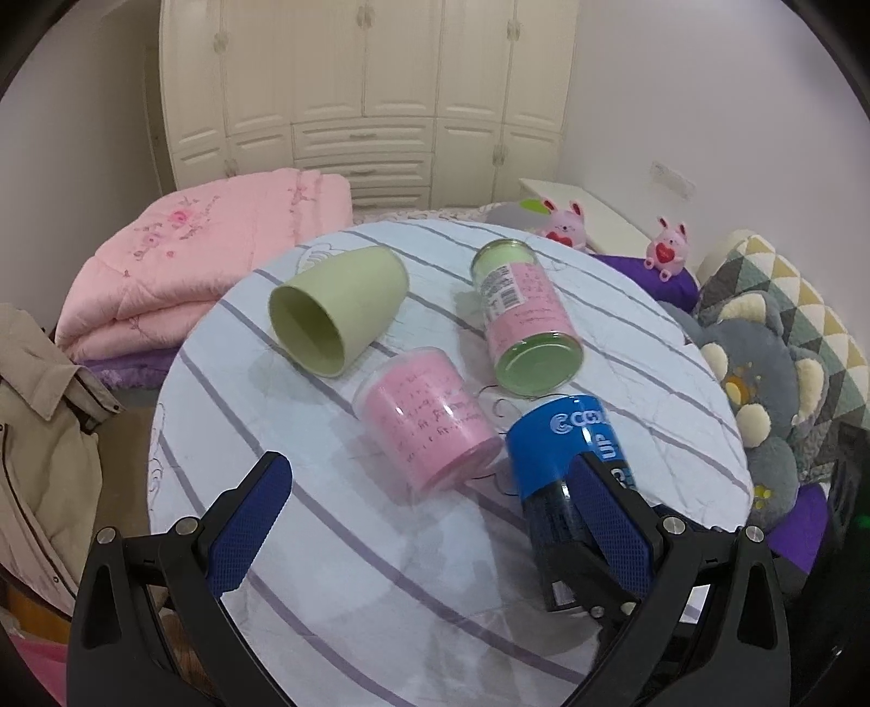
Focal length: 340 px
Q1. Can you estimate how long the green cup @ (x=364, y=278) is? (in centimeters) Round it. Spell it out.
A1. twelve centimetres

Q2. How far back from the lens is the pink-labelled jar @ (x=415, y=406)? (in centimeters) Round it. Spell it out.
A2. seventeen centimetres

Q3. How far apart, point to point, are the pink-labelled jar @ (x=415, y=406) and the green cup @ (x=364, y=278)? (in centimeters) Round it. Spell it out.
A3. eleven centimetres

